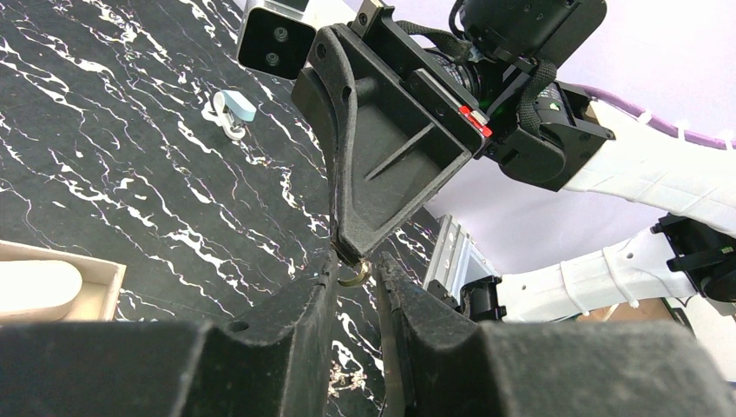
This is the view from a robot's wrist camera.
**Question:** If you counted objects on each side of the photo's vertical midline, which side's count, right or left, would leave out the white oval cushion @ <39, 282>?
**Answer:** right

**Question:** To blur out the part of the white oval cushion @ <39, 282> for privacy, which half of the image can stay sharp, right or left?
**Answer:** right

